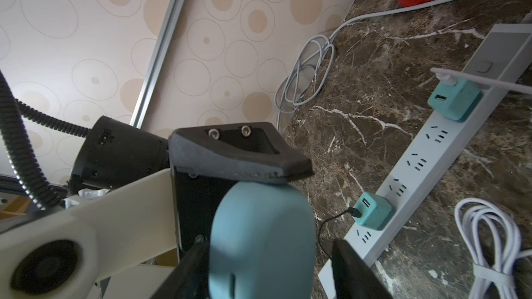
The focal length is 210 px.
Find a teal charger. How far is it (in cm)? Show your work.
Position in the image: (453, 101)
Endpoints: (437, 85), (473, 109)
Size in the image = sqrt((473 - 437)**2 + (109 - 85)**2) = 43 px
Physical size ~ 5.1 cm
Distance = focal length * physical size / size in the image = 210 * 5.1 / 43 = 24.9 cm
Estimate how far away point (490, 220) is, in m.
0.223
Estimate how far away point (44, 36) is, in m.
0.518
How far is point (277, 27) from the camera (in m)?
0.644
